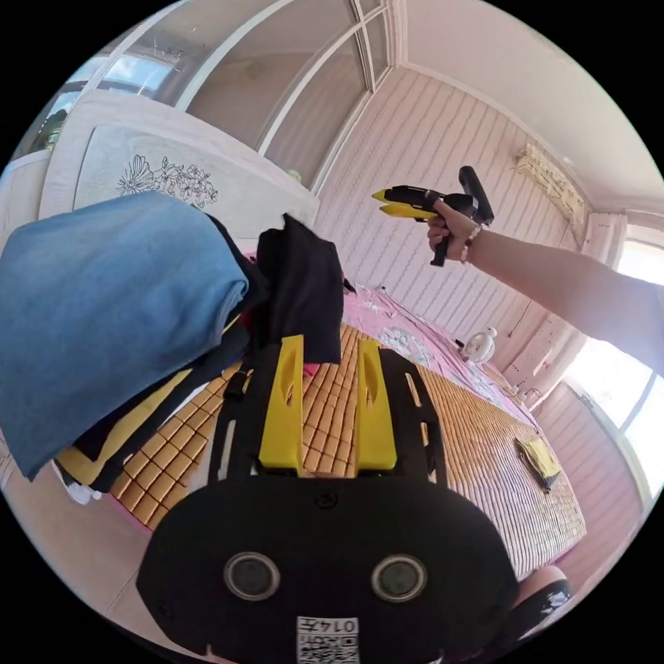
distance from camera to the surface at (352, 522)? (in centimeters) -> 3.9 centimetres.
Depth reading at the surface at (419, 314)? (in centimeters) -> 180.2 centimetres.
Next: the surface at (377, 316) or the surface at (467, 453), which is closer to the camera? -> The surface at (467, 453).
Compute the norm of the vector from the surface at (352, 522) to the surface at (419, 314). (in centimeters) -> 194.8 centimetres.
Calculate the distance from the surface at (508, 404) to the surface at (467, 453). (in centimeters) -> 78.6 centimetres.
